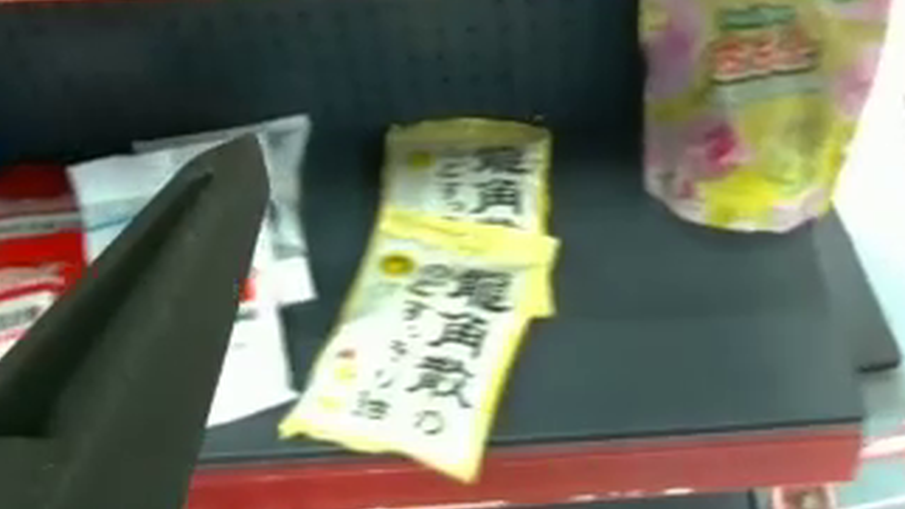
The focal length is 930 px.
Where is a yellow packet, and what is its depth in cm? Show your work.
Pixel: (451, 282)
Edges: (344, 308), (507, 371)
Size in the image = √((507 - 344)² + (371 - 308)²) = 175 px
True size ≈ 12.3 cm
Depth = focal length · true size / size in the image = 930 · 12.3 / 175 = 65.4 cm
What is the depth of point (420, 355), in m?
0.615
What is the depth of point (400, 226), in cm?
69.1
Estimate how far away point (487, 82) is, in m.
0.745
